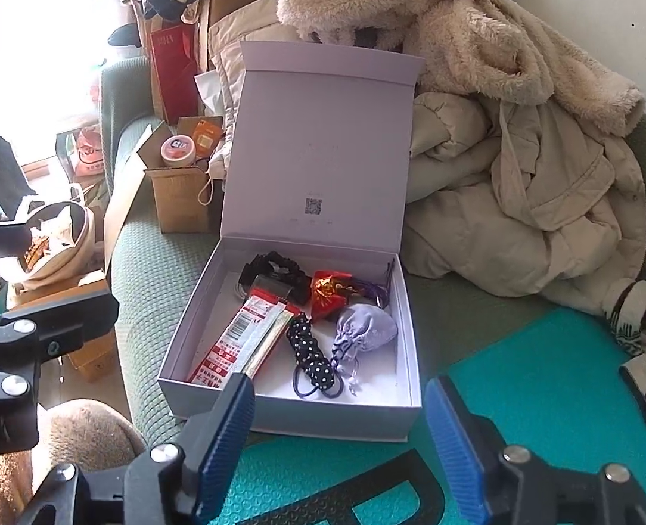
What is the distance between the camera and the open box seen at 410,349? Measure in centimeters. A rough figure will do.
It's about 34 cm away.
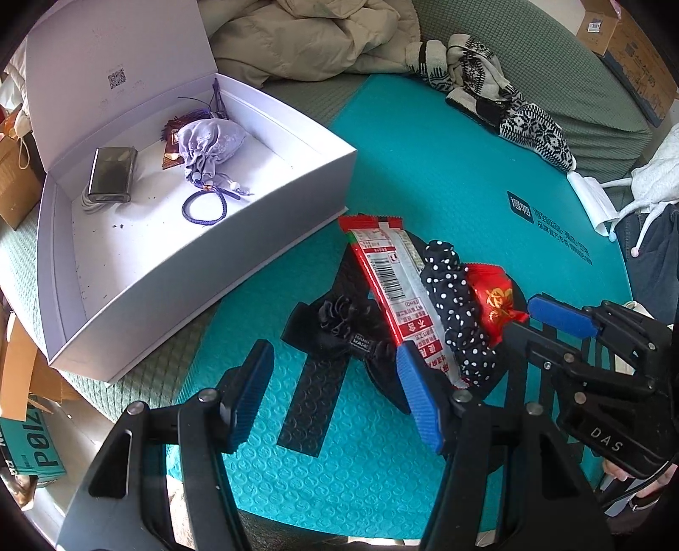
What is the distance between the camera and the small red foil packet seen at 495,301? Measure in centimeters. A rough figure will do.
It's about 18 cm away.
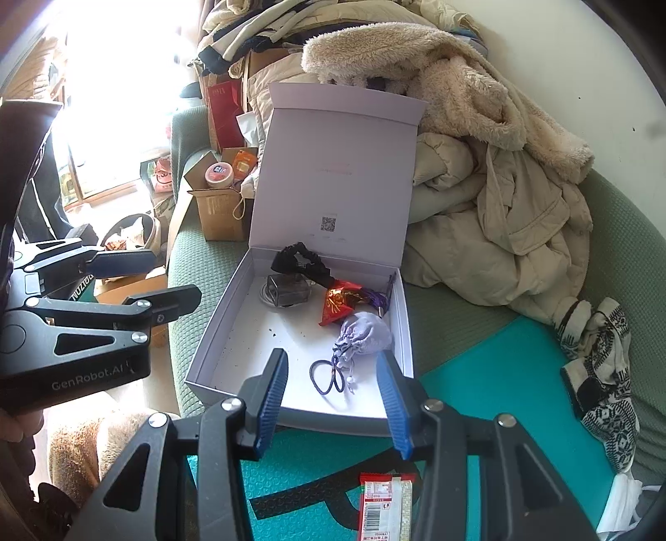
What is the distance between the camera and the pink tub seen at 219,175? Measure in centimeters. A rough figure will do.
It's about 41 cm away.
